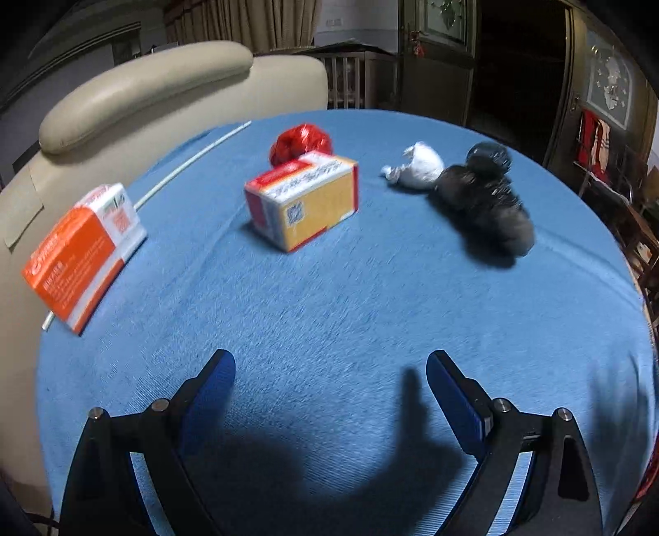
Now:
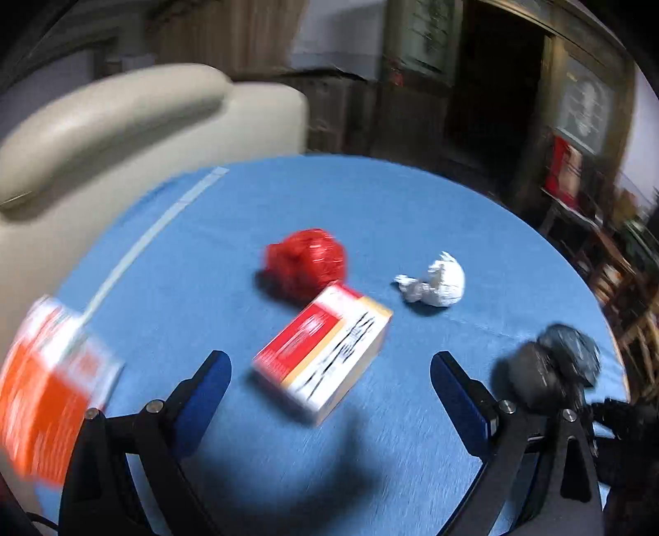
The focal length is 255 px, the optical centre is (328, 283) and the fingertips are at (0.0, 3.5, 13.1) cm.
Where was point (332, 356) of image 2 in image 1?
[301, 179]
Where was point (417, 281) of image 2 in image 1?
[397, 167]
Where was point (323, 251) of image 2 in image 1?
[308, 132]
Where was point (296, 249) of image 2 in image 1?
[290, 134]
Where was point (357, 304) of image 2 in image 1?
[330, 159]
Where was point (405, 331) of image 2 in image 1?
[385, 201]
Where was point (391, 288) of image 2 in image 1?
[378, 178]
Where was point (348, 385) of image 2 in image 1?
[320, 216]
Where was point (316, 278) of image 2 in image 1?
[303, 149]
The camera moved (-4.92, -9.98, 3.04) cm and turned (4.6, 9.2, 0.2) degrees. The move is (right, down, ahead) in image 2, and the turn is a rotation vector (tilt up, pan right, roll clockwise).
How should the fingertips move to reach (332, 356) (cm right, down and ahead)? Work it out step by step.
In image 1: (301, 179)
Lens distortion: small
With the camera's turn undone = (301, 179) rotated by (-4.6, -9.2, -0.2) degrees = (260, 200)
Disparity in y = 200 - 356 = -156 px
Pixels from centre = 200 - 283 = -83 px
Depth = (focal length * move down - pixels from centre * move ahead) / disparity = (255 * (-9.98) - (-83) * 3.04) / (-156) = (-2544.9 - (-252.32)) / (-156) = -2292.58 / (-156) = 14.7 cm
Right of the camera ~ 0.2 cm
Down from the camera ~ 4.4 cm
From the fingertips = (right, down, depth) - fingertips = (0.2, 4.4, 14.7) - (0.0, 3.5, 13.1) = (0.2, 0.9, 1.6) cm
If I closed now, would that point be between the fingertips? maybe
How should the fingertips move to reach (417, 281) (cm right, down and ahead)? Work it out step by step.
In image 1: (397, 167)
Lens distortion: too large to triangulate
Estimated depth ~ 22.1 cm
Right of the camera ~ 8.0 cm
Down from the camera ~ -0.1 cm
From the fingertips = (right, down, depth) - fingertips = (8.0, -0.1, 22.1) - (0.0, 3.5, 13.1) = (8.0, -3.6, 9.0) cm
If I closed now, would that point be between the fingertips? no
